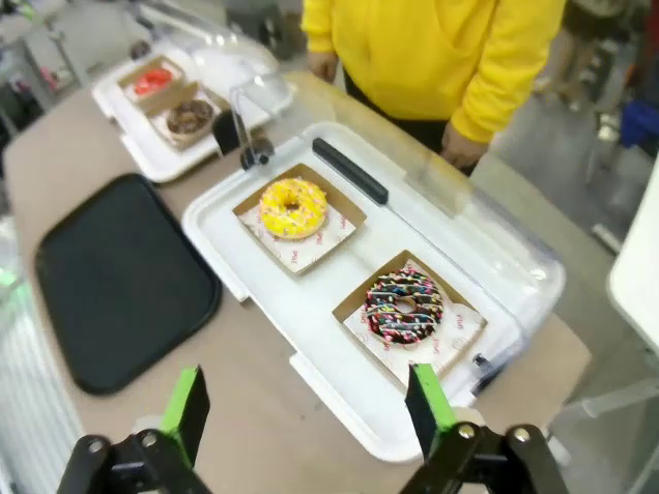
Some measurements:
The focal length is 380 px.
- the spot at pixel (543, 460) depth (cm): 8
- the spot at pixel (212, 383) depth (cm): 46
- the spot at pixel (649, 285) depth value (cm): 40
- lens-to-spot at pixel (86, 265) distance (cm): 60
